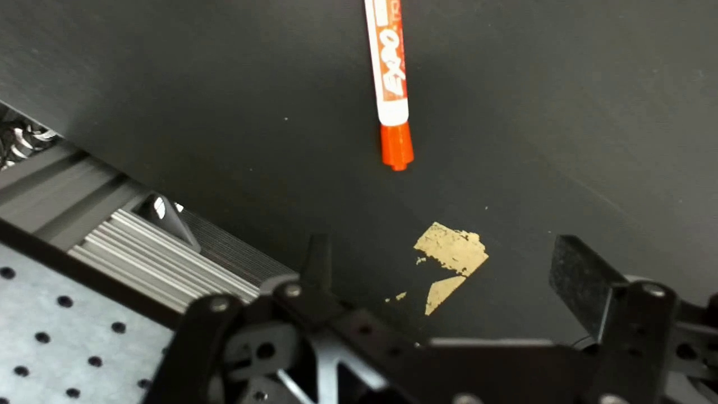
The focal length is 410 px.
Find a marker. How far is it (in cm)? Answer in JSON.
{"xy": [391, 83], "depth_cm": 22.9}
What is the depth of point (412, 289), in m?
0.303
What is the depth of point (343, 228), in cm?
27.8
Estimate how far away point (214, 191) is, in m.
0.260
